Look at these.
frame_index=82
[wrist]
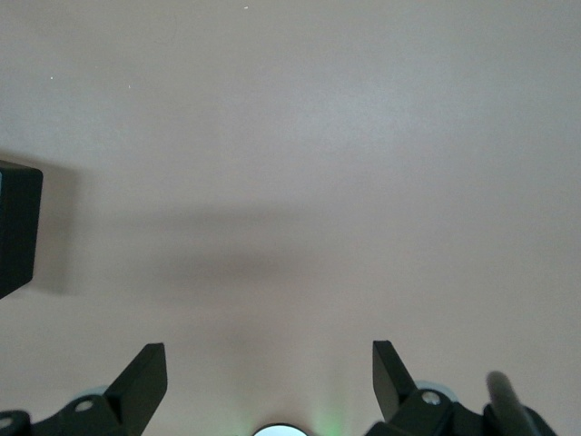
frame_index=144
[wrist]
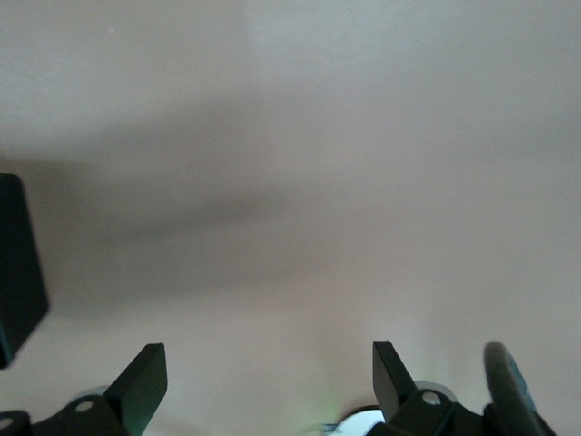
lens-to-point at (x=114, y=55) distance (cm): 40.4
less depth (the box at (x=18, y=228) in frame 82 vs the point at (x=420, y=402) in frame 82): point at (x=420, y=402) in frame 82
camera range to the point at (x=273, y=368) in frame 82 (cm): 69.7
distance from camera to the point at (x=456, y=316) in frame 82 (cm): 66.1
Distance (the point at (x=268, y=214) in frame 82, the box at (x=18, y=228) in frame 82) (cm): 43.3
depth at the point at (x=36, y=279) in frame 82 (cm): 68.5
